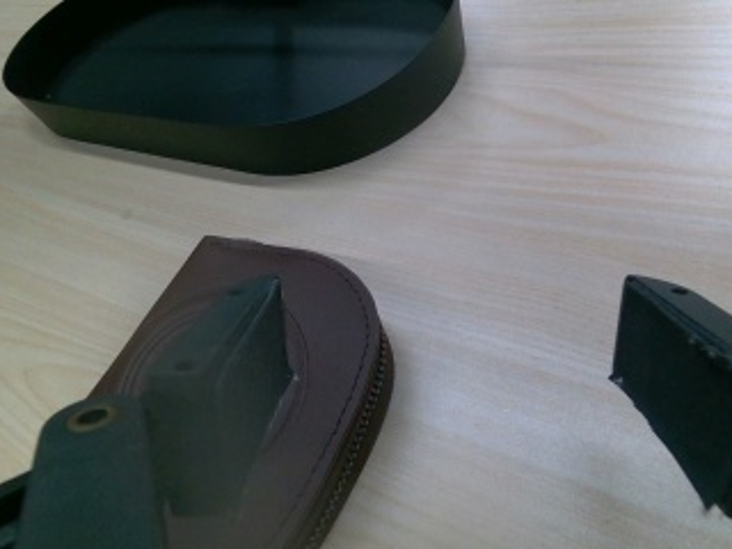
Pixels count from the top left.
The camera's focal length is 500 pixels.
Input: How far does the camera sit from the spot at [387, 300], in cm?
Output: 18.1cm
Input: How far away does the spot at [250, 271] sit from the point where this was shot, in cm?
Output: 17.0cm
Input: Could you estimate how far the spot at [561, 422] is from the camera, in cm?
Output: 14.0cm
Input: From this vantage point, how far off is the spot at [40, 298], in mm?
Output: 236mm
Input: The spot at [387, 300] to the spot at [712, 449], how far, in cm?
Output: 12.1cm
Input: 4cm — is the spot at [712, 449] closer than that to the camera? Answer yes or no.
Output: no
